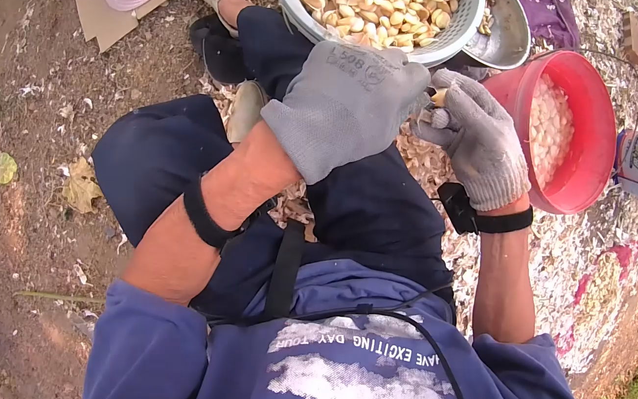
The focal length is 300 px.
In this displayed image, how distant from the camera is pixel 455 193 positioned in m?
0.339

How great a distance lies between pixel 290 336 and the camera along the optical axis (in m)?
0.256

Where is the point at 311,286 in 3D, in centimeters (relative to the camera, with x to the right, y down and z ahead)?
(-1.0, 11.0, 36.9)

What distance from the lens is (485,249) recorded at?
315 millimetres

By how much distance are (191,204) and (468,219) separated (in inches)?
11.53

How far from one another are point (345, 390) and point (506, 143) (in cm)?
26.6

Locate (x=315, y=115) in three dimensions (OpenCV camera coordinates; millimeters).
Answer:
(-3, -59, 208)

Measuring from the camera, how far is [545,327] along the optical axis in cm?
91.8

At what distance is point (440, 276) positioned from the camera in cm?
42.2

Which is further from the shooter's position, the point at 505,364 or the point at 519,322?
the point at 519,322

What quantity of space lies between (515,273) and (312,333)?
24.3 centimetres

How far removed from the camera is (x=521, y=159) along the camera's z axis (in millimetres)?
257

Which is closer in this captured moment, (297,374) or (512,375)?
(297,374)

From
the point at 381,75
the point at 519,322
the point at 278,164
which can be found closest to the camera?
the point at 381,75

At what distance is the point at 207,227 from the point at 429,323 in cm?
24.0

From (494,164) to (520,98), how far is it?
253 millimetres

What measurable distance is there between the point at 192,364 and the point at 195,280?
82 millimetres

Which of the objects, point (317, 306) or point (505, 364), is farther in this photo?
point (317, 306)

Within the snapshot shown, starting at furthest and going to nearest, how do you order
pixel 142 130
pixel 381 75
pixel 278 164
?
pixel 142 130, pixel 278 164, pixel 381 75

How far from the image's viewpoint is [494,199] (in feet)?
0.918

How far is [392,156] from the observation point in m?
0.403

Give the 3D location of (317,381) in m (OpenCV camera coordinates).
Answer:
(-0.001, 0.137, 0.199)

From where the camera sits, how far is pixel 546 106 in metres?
0.495
